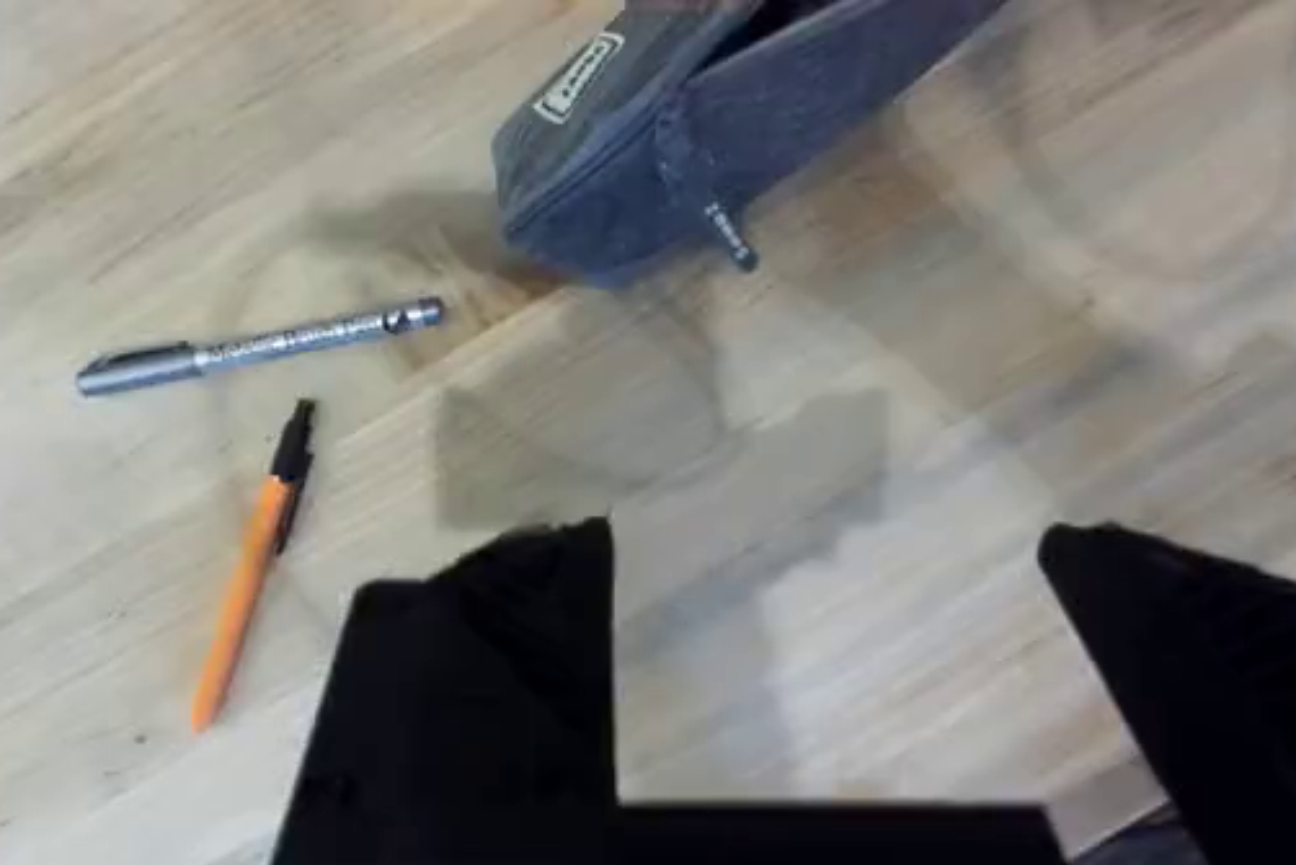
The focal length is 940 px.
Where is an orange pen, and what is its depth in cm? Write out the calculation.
Position in the image: (290, 473)
Edges: (196, 732), (314, 404)
Size in pixels = sqrt((314 - 196)^2 + (732 - 404)^2) = 349 px
Real size: about 14.6 cm
Distance = focal length * real size / size in pixels = 940 * 14.6 / 349 = 39.3 cm
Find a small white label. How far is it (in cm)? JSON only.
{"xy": [558, 101], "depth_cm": 33.3}
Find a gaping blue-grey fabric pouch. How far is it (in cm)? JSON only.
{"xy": [713, 89], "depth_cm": 29.8}
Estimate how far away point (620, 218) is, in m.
0.332
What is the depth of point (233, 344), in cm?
37.4
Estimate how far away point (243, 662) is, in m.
0.396
